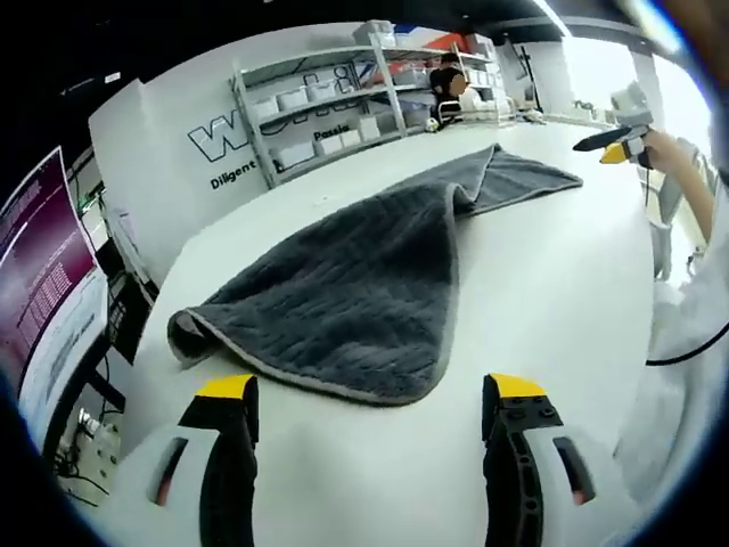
### Between point (567, 218) and point (517, 202), which is at greater depth?
point (517, 202)

### Check which of point (434, 271) and point (259, 235) is farther from the camera.
point (259, 235)

### For this image, determine the depth of point (506, 344). Report lengths in meters. No need to be exact. Digits only.
0.14

### Is point (418, 117) more than 5 m from where the picture was taken? Reply YES or NO.
NO

### Tell me the distance from the camera to point (451, 434). Report lengths in meters. No need to be exact. Digits only.
0.10

